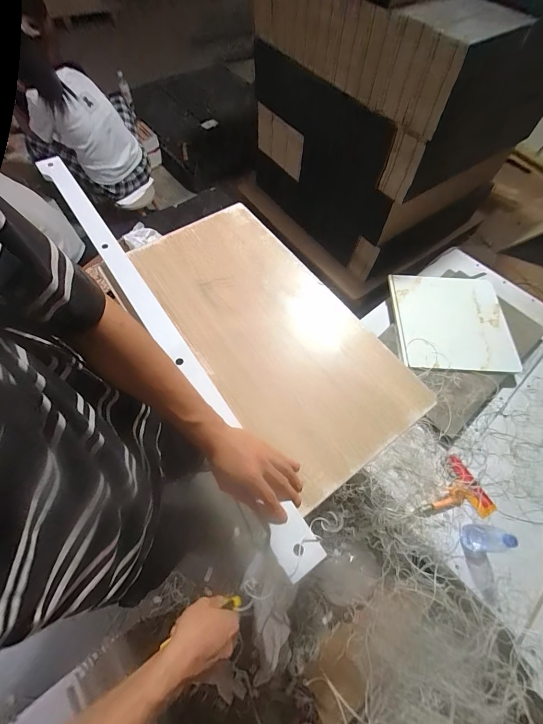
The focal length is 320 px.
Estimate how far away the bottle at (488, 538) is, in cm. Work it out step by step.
Edges: (459, 537), (518, 541)
True span ≈ 17.3 cm
Span in the image = √((518 − 459)² + (541 − 537)²) = 59 px
Depth = focal length × true span / span in the image = 320 × 17.3 / 59 = 93.8 cm
